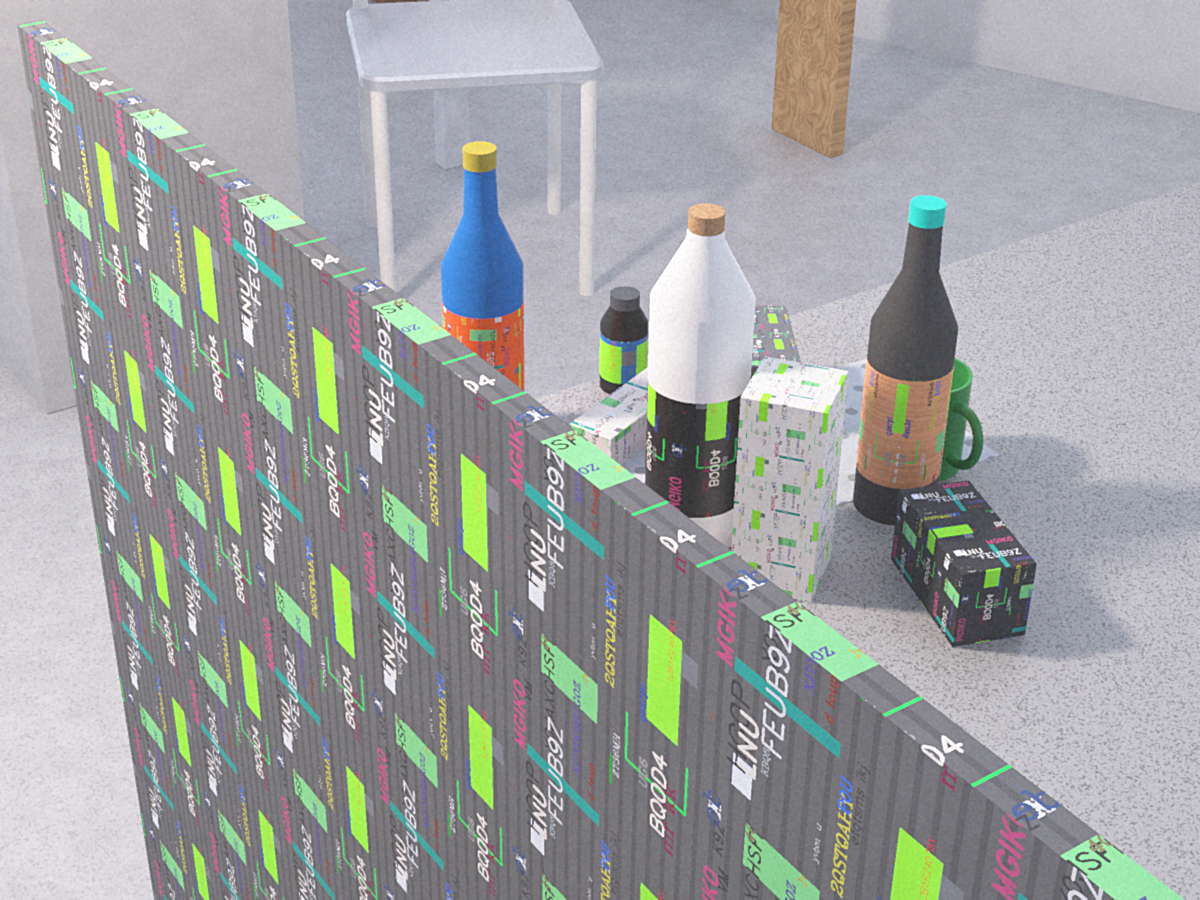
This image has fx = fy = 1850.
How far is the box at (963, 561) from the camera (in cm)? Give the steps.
Real span ≈ 15.4 cm
Edge pixels: (912, 488), (1016, 636)
Apparent span = √((1016 − 912)² + (636 − 488)²) = 181 px
Distance = focal length × real span / apparent span = 1850 × 15.4 / 181 = 157.4 cm
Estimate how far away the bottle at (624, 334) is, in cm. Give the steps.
Real span ≈ 10.0 cm
Edge pixels: (623, 384), (625, 286)
Apparent span = √((625 − 623)² + (384 − 286)²) = 98 px
Distance = focal length × real span / apparent span = 1850 × 10.0 / 98 = 188.8 cm
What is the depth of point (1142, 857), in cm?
132.1
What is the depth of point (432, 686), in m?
1.103
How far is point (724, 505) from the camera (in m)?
1.614
